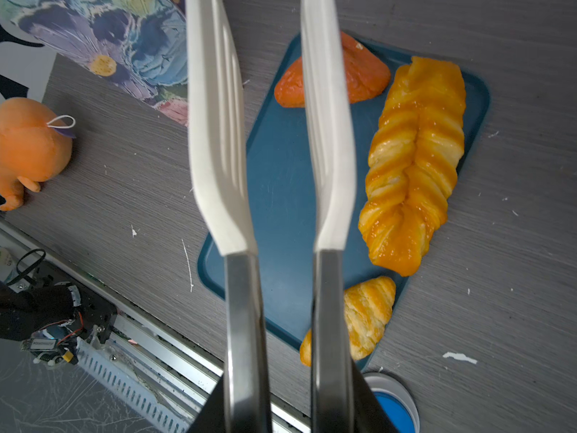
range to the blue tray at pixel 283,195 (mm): 339
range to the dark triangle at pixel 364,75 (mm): 291
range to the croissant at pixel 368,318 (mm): 264
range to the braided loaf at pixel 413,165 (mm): 275
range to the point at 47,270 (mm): 447
